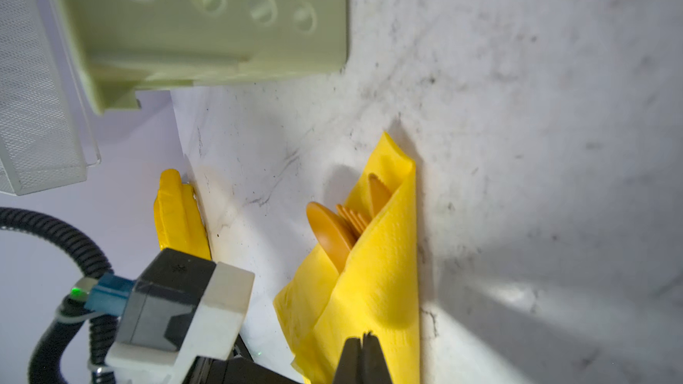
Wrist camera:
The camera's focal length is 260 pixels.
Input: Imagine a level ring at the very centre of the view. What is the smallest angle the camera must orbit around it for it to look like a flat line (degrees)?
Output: 36°.
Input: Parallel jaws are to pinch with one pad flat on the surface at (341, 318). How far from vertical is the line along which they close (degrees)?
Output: 9°.
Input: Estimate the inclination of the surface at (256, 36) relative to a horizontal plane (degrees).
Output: 84°.
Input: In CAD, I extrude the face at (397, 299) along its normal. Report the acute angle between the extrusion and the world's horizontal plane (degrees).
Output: 43°.
